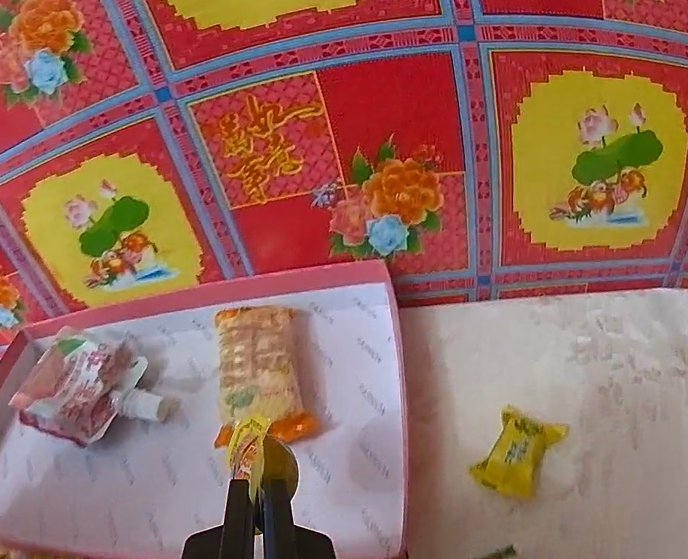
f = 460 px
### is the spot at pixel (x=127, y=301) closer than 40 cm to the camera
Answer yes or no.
yes

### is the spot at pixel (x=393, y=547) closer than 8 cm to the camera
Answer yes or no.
no

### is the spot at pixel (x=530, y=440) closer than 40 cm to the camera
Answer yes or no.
yes

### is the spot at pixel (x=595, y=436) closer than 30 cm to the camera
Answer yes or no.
yes

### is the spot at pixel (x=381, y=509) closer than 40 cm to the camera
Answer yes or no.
yes

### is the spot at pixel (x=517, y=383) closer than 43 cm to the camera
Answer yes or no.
yes

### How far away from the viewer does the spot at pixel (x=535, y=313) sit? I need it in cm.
Looks like 25.4 cm.

